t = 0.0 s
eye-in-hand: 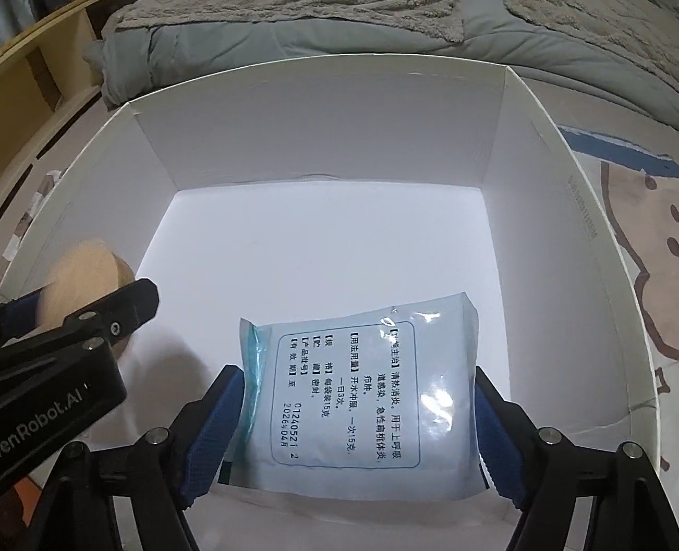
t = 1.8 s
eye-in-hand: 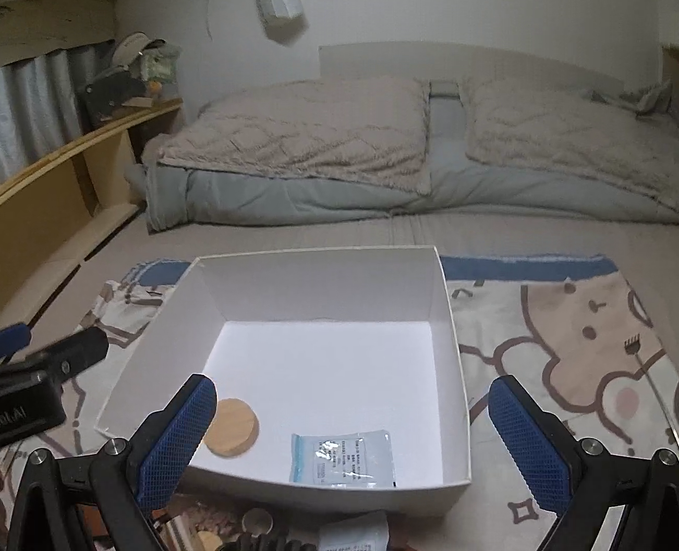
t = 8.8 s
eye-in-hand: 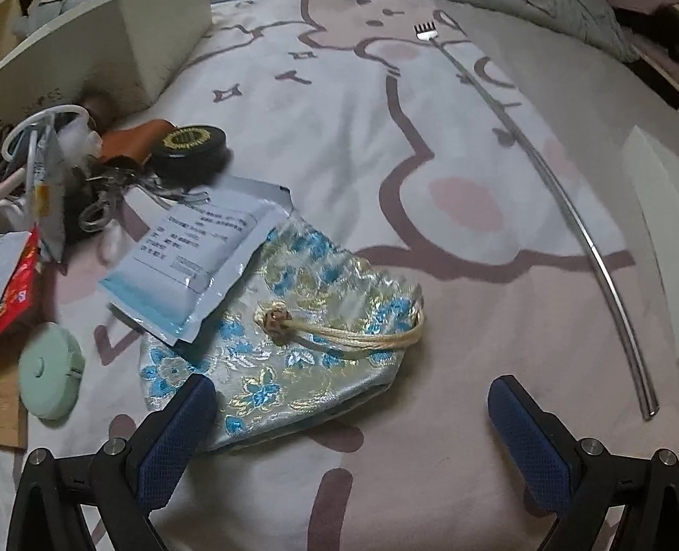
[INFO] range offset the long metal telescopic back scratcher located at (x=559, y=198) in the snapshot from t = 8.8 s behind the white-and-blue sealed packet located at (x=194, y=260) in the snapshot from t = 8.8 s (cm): 3.5
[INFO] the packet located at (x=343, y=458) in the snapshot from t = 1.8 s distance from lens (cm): 27.0
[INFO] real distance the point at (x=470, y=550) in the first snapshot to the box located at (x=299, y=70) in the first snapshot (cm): 31.4
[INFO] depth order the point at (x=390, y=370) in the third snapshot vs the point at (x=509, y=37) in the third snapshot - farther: point at (x=509, y=37) in the third snapshot
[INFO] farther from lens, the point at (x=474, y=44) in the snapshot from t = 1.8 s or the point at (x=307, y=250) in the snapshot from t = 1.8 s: point at (x=474, y=44) in the snapshot from t = 1.8 s
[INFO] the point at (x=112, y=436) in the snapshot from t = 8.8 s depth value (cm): 9.9
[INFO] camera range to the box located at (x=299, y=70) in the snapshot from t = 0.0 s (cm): 18.8
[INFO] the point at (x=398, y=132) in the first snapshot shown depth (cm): 22.2
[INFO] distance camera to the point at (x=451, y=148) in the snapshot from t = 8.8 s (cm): 19.9
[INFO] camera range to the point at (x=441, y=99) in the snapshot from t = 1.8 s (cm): 83.9
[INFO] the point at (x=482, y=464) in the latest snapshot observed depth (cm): 10.1
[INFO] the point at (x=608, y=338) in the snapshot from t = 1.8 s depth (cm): 32.7
